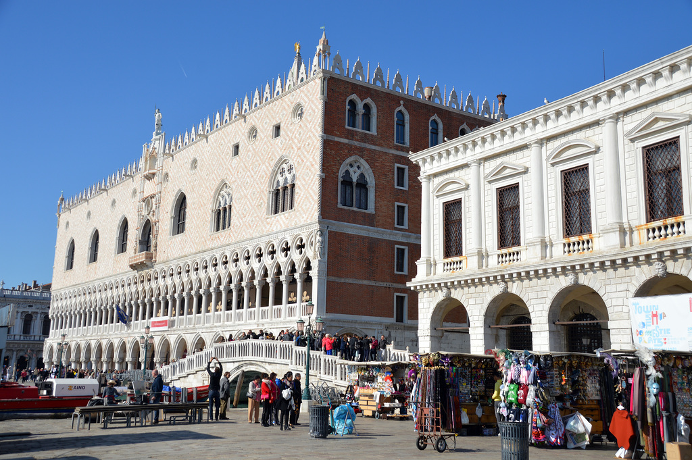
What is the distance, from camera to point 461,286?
73.1 ft

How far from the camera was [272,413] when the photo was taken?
53.5 feet

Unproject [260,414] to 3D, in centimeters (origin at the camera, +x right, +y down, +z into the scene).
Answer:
(-270, 583, 2147)

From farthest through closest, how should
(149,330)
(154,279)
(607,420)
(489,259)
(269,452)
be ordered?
(154,279), (149,330), (489,259), (607,420), (269,452)

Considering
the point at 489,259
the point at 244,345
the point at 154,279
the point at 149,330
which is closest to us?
the point at 489,259

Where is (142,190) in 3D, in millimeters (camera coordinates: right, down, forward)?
(-13609, -2672, 45562)

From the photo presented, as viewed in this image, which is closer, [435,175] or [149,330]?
[435,175]

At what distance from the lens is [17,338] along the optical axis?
6956 cm

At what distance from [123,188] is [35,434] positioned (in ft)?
121

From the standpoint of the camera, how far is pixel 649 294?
17578 mm

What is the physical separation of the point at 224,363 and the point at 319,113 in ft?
36.5

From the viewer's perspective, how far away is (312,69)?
30141 millimetres

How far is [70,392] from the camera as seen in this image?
64.5 feet

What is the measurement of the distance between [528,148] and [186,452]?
14291 mm

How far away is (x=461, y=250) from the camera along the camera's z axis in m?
22.8

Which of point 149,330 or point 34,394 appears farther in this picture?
point 149,330

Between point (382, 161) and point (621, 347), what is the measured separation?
51.0 feet

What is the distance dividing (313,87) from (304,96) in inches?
33.7

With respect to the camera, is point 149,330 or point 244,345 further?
point 149,330

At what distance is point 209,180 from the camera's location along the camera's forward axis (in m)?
37.1

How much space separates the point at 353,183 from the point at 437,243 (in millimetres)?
7018

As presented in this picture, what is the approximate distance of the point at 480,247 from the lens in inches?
860

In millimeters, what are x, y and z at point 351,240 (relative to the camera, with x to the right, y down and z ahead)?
(244, 459, 28859)
